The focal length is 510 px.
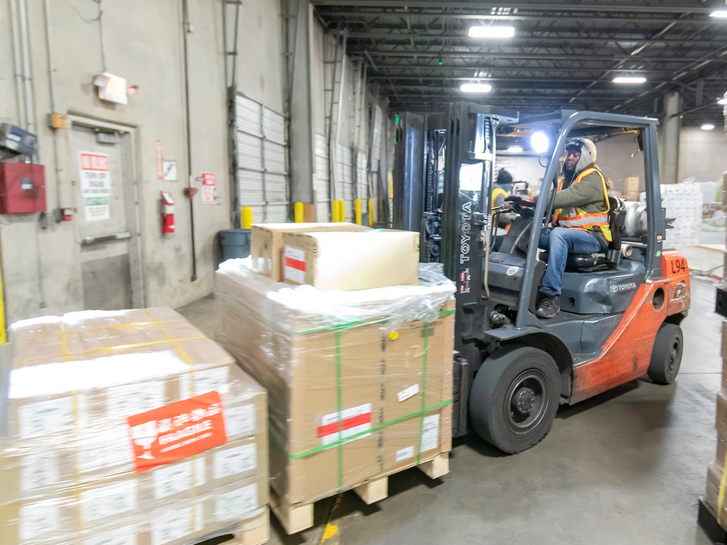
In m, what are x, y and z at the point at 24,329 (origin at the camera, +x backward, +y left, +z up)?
(-2.71, 1.73, -0.29)

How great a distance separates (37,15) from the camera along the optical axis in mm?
4605

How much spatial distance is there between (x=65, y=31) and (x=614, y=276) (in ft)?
18.1

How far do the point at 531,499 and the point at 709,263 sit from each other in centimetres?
1178

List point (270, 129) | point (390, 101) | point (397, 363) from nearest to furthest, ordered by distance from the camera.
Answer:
1. point (397, 363)
2. point (270, 129)
3. point (390, 101)

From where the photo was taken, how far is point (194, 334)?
265 centimetres

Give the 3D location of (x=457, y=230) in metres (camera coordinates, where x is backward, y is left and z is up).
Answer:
(-3.41, -0.65, 0.29)

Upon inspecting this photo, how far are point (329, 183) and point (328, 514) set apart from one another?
12.7 metres

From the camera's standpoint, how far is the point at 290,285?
2.83 m

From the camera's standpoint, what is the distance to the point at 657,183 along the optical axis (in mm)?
4188

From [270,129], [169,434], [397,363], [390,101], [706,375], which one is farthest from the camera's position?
[390,101]

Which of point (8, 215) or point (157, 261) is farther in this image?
point (157, 261)

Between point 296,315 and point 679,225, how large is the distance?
15.3 metres

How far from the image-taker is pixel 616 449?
355cm

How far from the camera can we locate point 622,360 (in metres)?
4.21

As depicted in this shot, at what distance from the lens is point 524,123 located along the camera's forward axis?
12.4 feet

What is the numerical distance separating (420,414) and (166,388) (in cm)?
141

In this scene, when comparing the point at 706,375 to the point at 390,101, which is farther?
the point at 390,101

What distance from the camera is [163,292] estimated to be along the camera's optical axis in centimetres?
698

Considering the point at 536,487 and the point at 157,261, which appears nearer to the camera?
the point at 536,487

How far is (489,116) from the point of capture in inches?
131

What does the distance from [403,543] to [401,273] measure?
1.41 metres

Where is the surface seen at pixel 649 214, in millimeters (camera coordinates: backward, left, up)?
(-4349, -2563, 521)
